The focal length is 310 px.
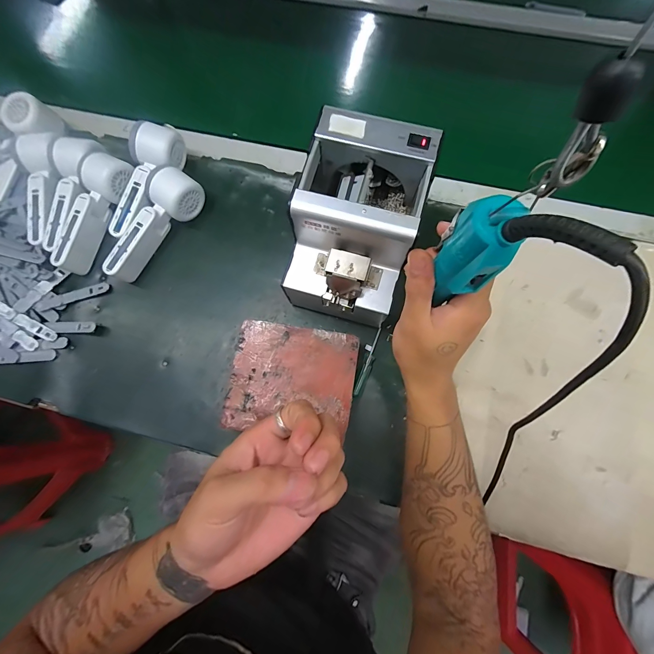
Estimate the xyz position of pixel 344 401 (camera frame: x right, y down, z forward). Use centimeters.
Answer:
(2.0, 8.6, 35.7)

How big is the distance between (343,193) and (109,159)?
0.319 metres

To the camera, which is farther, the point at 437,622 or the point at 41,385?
the point at 41,385

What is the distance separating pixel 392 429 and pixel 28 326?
496 mm

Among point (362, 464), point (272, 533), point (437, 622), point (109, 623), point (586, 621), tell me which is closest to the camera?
point (272, 533)

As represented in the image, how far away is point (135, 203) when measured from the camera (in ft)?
1.363

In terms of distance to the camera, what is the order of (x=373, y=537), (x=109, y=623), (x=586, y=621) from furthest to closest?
(x=586, y=621), (x=373, y=537), (x=109, y=623)

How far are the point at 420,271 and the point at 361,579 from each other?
0.481 m

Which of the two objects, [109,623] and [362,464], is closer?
[109,623]

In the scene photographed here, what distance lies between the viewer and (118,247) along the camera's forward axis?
40.4cm

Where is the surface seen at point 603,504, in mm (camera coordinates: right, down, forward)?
(320, 206, 361)

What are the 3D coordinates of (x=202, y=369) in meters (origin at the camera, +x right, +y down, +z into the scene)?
(-0.163, 0.056, 0.409)

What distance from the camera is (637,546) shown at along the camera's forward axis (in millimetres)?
347

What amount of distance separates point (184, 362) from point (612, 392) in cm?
53.7

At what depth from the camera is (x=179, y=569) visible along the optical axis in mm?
222

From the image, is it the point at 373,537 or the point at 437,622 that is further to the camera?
the point at 373,537

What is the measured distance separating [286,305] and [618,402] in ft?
1.405

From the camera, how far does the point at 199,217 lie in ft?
1.498

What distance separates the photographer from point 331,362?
0.368m

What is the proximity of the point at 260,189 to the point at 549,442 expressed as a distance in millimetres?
501

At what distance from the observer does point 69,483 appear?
100.8 cm

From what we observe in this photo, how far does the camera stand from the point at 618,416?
374mm

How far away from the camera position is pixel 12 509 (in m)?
0.914
